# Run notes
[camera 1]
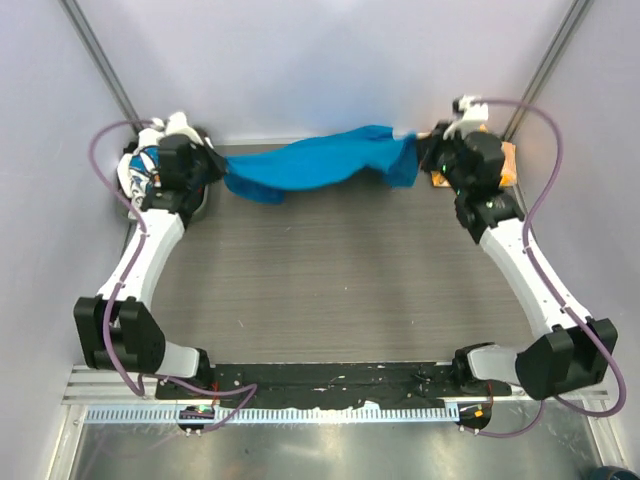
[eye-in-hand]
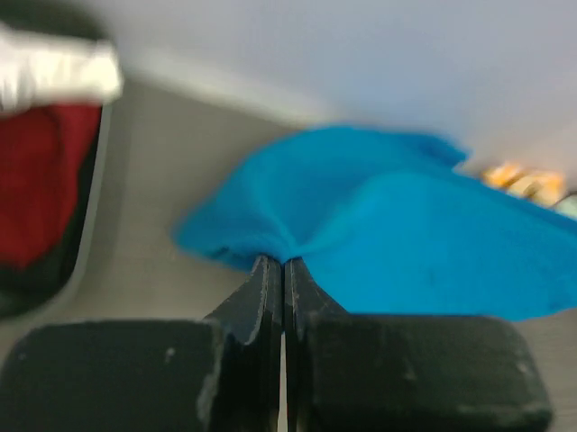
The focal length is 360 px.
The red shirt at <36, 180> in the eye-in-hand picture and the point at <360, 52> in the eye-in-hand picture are 0.39 m apart.
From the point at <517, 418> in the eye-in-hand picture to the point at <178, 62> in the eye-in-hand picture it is 0.52 m.
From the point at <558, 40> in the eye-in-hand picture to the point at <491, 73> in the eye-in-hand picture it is 0.08 m.
